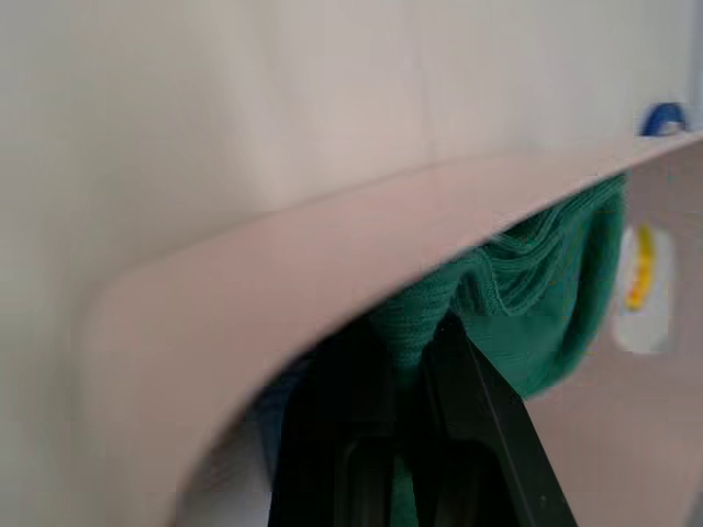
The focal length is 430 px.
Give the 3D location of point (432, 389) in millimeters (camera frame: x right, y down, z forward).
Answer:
(12, 19, 65)

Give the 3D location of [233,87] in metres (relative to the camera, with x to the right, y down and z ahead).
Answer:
(-0.033, -0.050, 0.122)

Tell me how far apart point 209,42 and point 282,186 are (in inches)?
1.76

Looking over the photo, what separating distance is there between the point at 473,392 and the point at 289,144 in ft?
0.325

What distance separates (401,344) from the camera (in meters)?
0.068

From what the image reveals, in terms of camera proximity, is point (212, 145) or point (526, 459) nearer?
point (526, 459)

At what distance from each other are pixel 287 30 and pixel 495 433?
12.3 cm

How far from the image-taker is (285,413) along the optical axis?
0.214 ft

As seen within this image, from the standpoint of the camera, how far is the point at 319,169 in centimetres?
14.6

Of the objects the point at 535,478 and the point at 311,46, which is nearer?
the point at 535,478

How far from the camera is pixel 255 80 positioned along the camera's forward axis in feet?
0.413

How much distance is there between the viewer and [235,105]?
0.123 m

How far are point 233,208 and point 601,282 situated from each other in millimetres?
126

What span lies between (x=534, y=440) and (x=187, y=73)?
0.116 metres

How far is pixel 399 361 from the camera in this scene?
6.8 centimetres

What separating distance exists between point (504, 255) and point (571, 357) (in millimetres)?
67

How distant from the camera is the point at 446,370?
0.066 metres

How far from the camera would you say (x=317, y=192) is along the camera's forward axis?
0.147 m

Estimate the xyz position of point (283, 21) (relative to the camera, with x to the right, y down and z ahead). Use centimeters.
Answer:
(-2.0, -7.3, 12.9)

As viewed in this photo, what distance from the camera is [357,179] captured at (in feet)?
0.522
